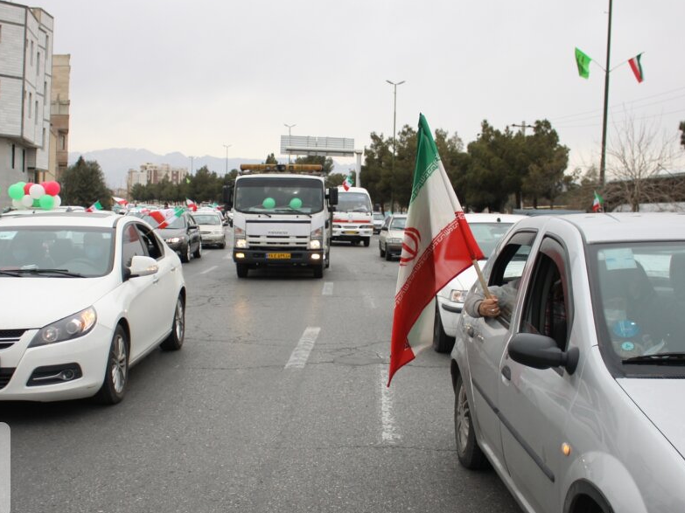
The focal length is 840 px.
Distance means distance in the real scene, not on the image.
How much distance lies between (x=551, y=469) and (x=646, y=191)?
30.1 metres

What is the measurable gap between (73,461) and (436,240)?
2.78m

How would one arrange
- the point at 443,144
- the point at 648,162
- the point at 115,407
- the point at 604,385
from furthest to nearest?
1. the point at 443,144
2. the point at 648,162
3. the point at 115,407
4. the point at 604,385

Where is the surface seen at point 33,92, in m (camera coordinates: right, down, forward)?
(-20.08, -10.69, 54.91)

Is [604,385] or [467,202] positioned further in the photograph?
[467,202]

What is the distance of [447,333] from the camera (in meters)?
9.90

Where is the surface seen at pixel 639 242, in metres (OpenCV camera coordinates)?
(1.35, -0.06, 3.83)

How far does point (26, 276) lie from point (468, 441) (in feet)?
13.9

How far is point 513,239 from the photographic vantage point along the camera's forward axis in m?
5.08

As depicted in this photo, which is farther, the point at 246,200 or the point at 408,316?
the point at 246,200

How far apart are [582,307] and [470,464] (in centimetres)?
211

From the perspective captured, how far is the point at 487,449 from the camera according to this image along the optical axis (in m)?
4.70

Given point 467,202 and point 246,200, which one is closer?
point 246,200

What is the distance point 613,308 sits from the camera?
350 centimetres

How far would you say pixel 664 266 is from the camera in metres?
3.75

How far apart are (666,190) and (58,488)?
2976 cm

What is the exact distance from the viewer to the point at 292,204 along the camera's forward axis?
20.3 m

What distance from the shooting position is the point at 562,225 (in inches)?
166

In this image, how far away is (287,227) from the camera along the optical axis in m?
20.0

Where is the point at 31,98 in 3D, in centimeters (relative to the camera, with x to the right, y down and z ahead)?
(-2002, -1017, 5427)

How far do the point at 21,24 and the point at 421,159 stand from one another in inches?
2061

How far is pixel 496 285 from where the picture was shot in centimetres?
546

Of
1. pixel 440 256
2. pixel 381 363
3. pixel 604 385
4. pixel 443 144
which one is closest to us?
pixel 604 385
